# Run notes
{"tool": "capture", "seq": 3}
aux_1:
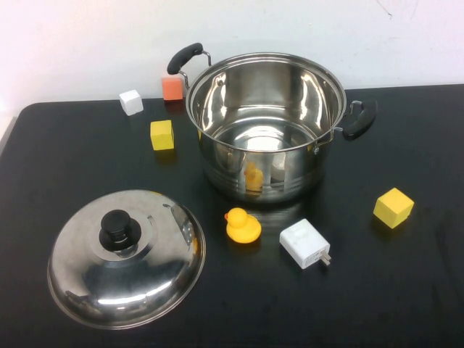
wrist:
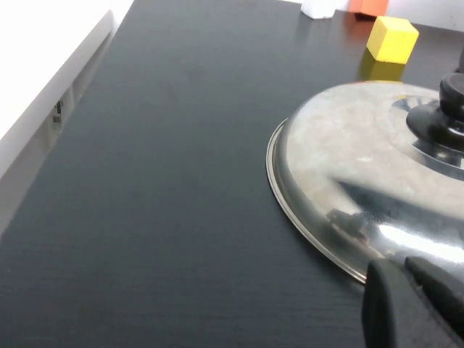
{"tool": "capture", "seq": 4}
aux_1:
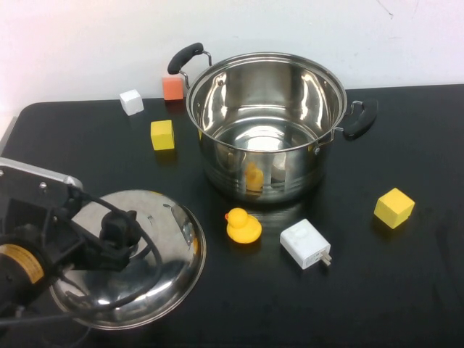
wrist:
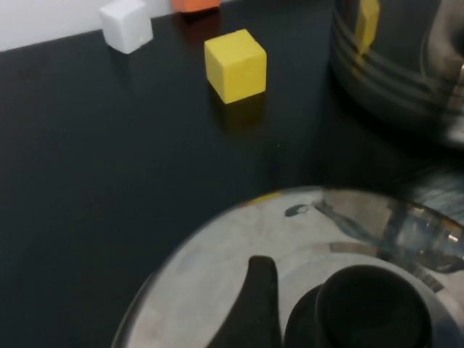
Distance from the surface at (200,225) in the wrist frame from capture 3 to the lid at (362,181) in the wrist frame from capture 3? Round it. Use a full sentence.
The estimated distance from the surface at (200,225) in the wrist frame from capture 3 to the lid at (362,181) in the wrist frame from capture 3 is 0.09m.

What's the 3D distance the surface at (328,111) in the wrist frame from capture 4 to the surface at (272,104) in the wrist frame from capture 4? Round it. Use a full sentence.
The actual distance between the surface at (328,111) in the wrist frame from capture 4 and the surface at (272,104) in the wrist frame from capture 4 is close to 0.04m.

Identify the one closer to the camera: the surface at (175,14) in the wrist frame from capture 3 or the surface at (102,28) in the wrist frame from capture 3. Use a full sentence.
Of the surface at (175,14) in the wrist frame from capture 3 and the surface at (102,28) in the wrist frame from capture 3, the camera is closer to the surface at (175,14) in the wrist frame from capture 3.

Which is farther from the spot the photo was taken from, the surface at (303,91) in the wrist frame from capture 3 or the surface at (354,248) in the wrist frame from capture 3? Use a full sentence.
Between the surface at (303,91) in the wrist frame from capture 3 and the surface at (354,248) in the wrist frame from capture 3, the greater distance from the camera belongs to the surface at (303,91) in the wrist frame from capture 3.

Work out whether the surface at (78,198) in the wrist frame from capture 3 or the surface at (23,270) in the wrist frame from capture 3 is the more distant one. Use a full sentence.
Out of the surface at (78,198) in the wrist frame from capture 3 and the surface at (23,270) in the wrist frame from capture 3, the one further from the camera is the surface at (78,198) in the wrist frame from capture 3.

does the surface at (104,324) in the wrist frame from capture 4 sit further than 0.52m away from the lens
nope

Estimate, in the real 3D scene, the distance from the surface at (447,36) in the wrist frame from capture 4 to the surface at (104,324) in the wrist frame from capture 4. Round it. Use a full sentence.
The distance separating the surface at (447,36) in the wrist frame from capture 4 and the surface at (104,324) in the wrist frame from capture 4 is roughly 0.24m.

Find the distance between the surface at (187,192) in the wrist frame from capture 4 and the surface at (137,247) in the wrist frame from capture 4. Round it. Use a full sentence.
From the surface at (187,192) in the wrist frame from capture 4 to the surface at (137,247) in the wrist frame from capture 4 it is 0.05m.

